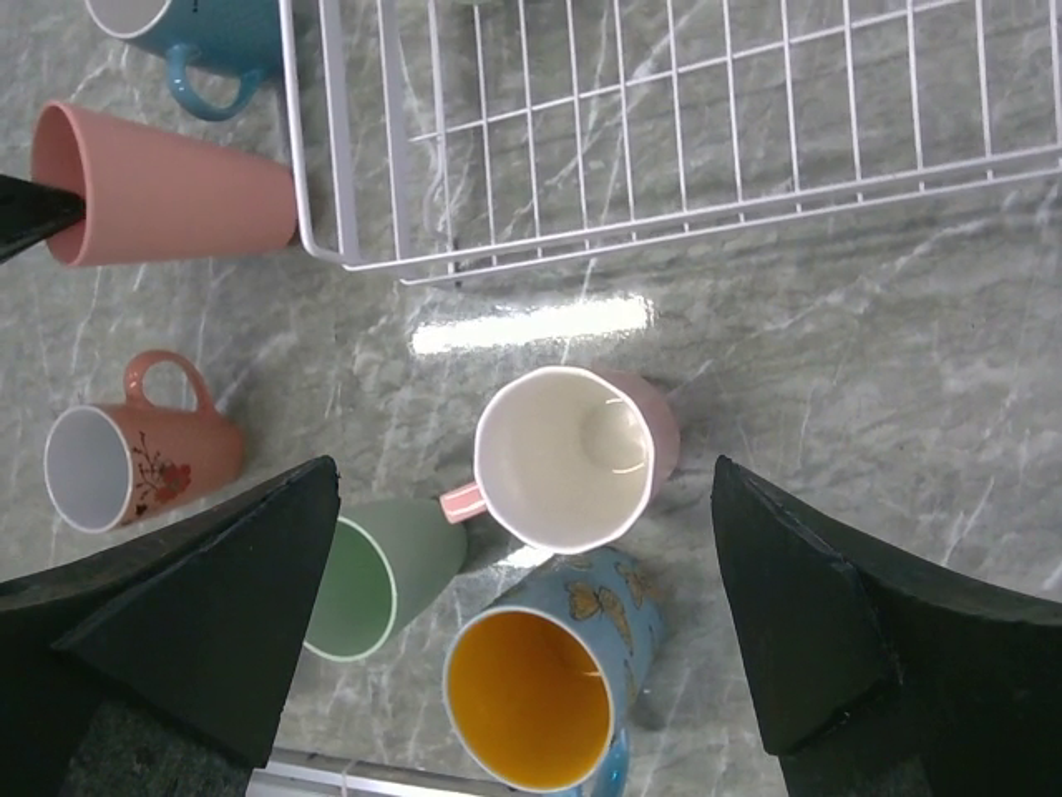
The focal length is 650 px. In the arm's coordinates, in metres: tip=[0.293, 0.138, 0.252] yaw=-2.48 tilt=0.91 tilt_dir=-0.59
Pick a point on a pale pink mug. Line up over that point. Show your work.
Pale pink mug: at (573, 454)
Spot straight below the gripper: (651, 430)
Offset right in the image: about -0.070 m
Offset up in the image: about -0.024 m
Image right, in the arm's axes = (cos(yaw), sin(yaw)) = (cos(-2.48), sin(-2.48)) = (-0.789, -0.614)
Image up, in the arm's axes = (-sin(yaw), cos(yaw)) = (0.614, -0.789)
Move = offset right * image right + offset up * image up = -0.070 * (-0.789, -0.614) + (-0.024) * (0.614, -0.789) = (0.040, 0.062) m
Target = tip + move = (0.293, 0.138) + (0.040, 0.062) = (0.333, 0.200) m
Distance to move = sqrt(0.040^2 + 0.062^2) = 0.074 m
Lined up already (within 0.02 m)? 0.074 >= 0.02, so no
